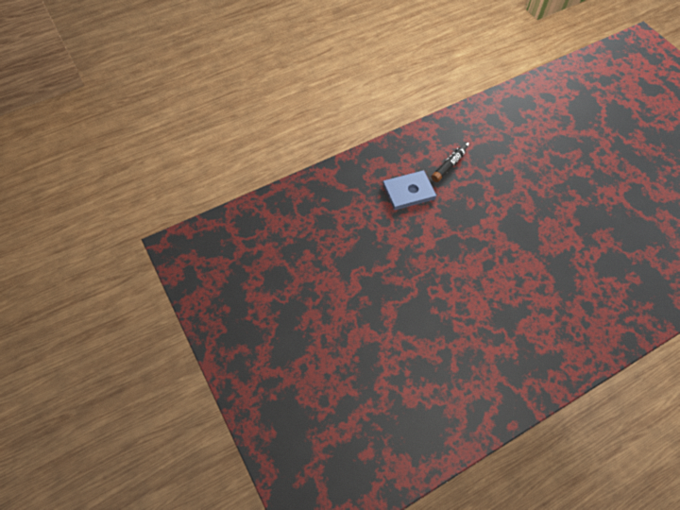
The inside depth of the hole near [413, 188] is 1.1 cm.
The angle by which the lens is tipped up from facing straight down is 30 degrees.
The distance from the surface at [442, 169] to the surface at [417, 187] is 6.3 cm.
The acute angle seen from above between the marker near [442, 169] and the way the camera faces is 39 degrees.
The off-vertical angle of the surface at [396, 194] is 89 degrees.
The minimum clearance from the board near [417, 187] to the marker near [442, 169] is 0.9 cm.
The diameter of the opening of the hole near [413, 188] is 2.1 cm.
